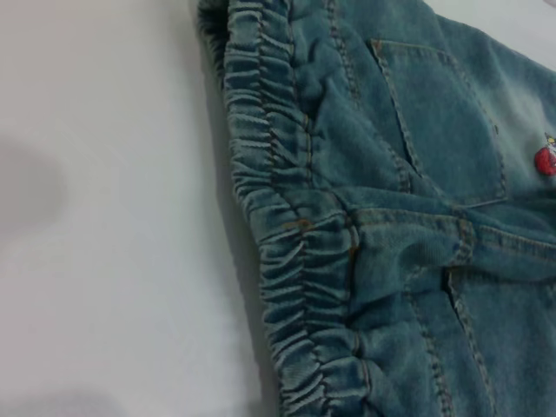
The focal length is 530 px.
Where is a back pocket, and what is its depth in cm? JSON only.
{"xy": [450, 135], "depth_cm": 40.0}
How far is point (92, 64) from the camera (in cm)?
25.5
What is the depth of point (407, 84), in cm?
38.4
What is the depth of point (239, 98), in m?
0.286
